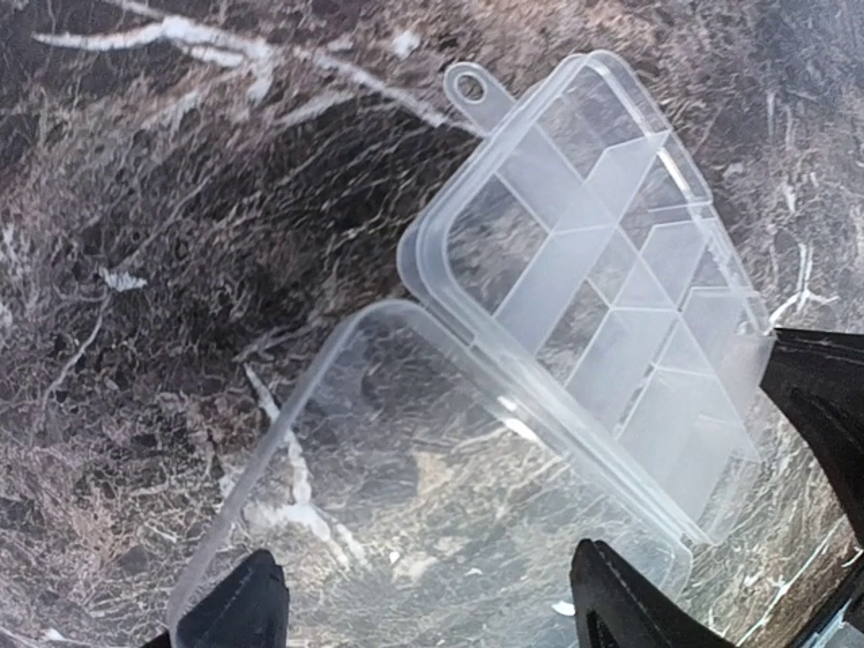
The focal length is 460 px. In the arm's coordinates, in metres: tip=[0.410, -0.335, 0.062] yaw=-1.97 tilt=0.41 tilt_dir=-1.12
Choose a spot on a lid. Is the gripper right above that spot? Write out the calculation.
Lid: at (419, 506)
Spot straight below the gripper: (392, 492)
Error right in the picture ≈ 0.008 m
Error up in the picture ≈ -0.006 m
Picture right, in the arm's axes = (cos(yaw), sin(yaw)) = (cos(-1.97), sin(-1.97)) = (-0.389, -0.921)
Picture up, in the arm's axes = (-sin(yaw), cos(yaw)) = (0.921, -0.389)
Move = error right × picture right + error up × picture up = 0.008 × (-0.389, -0.921) + (-0.006) × (0.921, -0.389) = (-0.009, -0.005) m
New position = tip + move = (0.410, -0.335) + (-0.009, -0.005) = (0.401, -0.340) m
Distance to move = √((-0.009)² + (-0.005)²) = 0.010 m
Lined up (within 0.02 m)? 0.010 < 0.02, so yes
